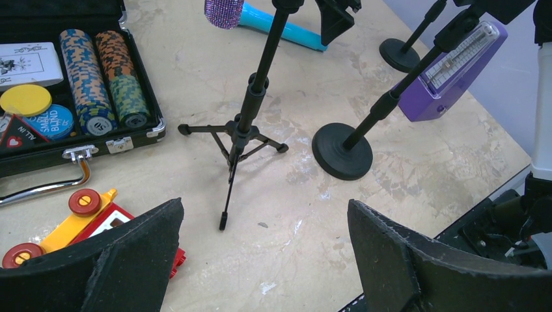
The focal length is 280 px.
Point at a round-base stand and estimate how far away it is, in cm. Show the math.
Location: (347, 164)
Edges: (318, 130), (366, 173)
Apparent size = sqrt((366 - 318)**2 + (173 - 130)**2) = 64 px
Real size ~ 10.7 cm
Depth = focal length * real size / apparent size = 280 * 10.7 / 64 = 46.8 cm
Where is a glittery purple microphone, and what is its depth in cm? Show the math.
Location: (221, 16)
Edges: (205, 14), (241, 14)
Apparent size = 241 - 205 = 36 px
Real size ~ 3.7 cm
Depth = focal length * real size / apparent size = 280 * 3.7 / 36 = 28.8 cm
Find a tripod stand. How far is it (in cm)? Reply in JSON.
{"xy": [238, 128], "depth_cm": 32.5}
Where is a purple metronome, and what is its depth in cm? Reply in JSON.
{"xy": [433, 92], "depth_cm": 55.0}
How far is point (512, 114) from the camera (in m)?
0.68
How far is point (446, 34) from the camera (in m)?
0.28
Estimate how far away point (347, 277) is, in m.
0.38
